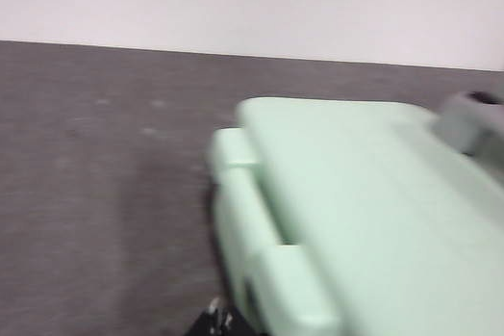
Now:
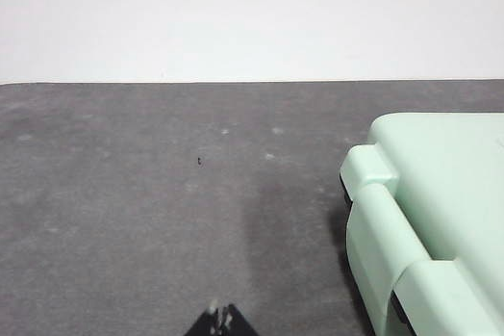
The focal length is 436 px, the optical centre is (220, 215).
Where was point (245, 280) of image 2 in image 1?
[116, 263]
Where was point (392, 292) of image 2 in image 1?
[247, 274]
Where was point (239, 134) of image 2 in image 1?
[118, 105]
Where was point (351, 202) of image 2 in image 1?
[217, 185]
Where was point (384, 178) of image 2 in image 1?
[247, 163]
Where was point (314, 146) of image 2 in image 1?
[193, 122]
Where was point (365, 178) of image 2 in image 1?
[229, 162]
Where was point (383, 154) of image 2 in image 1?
[248, 138]
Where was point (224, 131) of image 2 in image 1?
[101, 101]
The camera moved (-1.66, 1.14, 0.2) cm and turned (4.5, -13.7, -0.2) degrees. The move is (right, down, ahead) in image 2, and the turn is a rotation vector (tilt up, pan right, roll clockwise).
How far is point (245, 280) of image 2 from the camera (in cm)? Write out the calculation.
Match in image 1: (116, 263)
Lens distortion: small
Without the rotation = (116, 263) rotated by (-4.5, 13.7, 0.2) degrees = (221, 296)
Shift in x = 221 − 245 = -24 px
Pixels from centre = 221 − 220 = 1 px
Depth = (focal length × move right − pixels from centre × move ahead) / shift = (436 × (-1.66) − 1 × 0.2) / (-24) = (-723.76 − 0.2) / (-24) = -723.96 / (-24) = 30.2 cm
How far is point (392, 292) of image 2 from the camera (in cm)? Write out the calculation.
Match in image 1: (247, 274)
Lens distortion: small
Without the rotation = (247, 274) rotated by (-4.5, 13.7, 0.2) degrees = (356, 313)
Shift in x = 356 − 392 = -36 px
Pixels from centre = 356 − 220 = 136 px
Depth = (focal length × move right − pixels from centre × move ahead) / shift = (436 × (-1.66) − 136 × 0.2) / (-36) = (-723.76 − 27.2) / (-36) = -750.96 / (-36) = 20.9 cm
